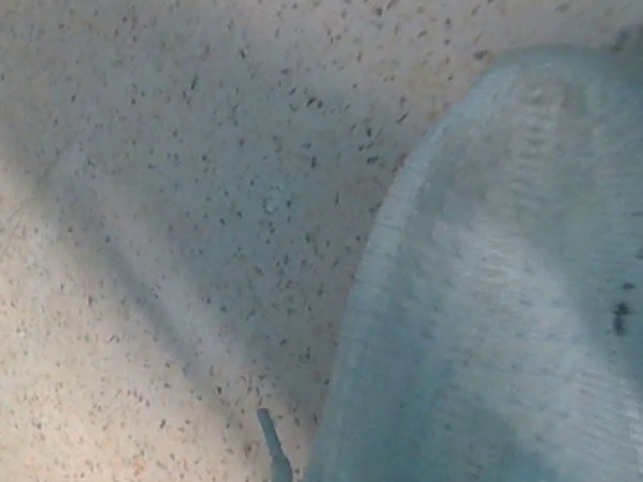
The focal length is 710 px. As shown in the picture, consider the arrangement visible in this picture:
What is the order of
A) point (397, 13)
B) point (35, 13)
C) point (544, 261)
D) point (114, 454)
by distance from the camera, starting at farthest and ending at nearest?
point (35, 13) → point (114, 454) → point (397, 13) → point (544, 261)

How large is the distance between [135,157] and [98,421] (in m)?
0.110

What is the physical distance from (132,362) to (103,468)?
49 mm

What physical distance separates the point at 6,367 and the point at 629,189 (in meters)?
0.321

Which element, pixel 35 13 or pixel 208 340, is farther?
pixel 35 13

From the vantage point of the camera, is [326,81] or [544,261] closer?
[544,261]

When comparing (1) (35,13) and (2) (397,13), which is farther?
(1) (35,13)

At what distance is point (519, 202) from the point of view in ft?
0.445

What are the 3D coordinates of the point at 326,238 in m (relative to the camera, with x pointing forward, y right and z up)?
(0.205, 0.001, 0.001)

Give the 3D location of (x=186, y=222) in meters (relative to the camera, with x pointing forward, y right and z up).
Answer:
(0.252, -0.049, 0.007)

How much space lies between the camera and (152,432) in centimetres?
25.5

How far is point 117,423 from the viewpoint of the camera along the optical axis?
10.69 inches

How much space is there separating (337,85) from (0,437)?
264 millimetres

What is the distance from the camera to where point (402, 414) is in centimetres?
14.1

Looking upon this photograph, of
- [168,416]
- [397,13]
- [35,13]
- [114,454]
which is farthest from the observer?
[35,13]

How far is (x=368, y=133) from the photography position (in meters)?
0.198

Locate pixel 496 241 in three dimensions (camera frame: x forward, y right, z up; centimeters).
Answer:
(13.9, 3.3, 0.0)

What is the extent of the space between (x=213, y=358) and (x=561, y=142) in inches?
5.62

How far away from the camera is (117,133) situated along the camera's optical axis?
29.1cm

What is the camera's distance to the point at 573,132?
0.128 metres

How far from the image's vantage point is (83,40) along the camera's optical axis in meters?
0.321

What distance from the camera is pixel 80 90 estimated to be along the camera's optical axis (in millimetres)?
318

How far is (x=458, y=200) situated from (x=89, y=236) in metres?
0.205
